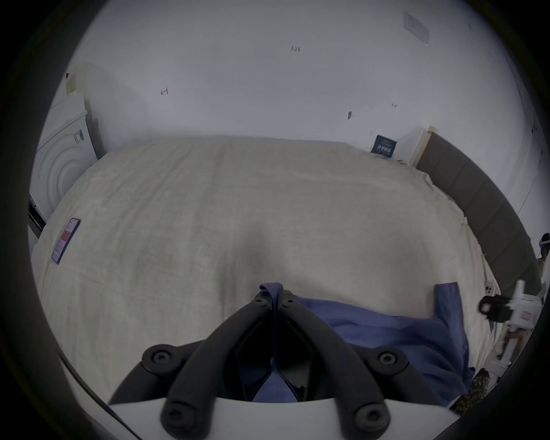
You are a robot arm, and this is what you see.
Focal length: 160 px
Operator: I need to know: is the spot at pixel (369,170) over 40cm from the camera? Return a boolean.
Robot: True
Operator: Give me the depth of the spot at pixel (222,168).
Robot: 46.9cm
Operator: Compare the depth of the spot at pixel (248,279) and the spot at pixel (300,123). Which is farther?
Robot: The spot at pixel (300,123)
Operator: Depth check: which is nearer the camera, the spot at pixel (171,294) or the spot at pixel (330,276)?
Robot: The spot at pixel (171,294)
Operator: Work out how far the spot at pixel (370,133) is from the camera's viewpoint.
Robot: 76.8cm
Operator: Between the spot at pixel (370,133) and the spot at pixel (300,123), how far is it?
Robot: 43.5cm
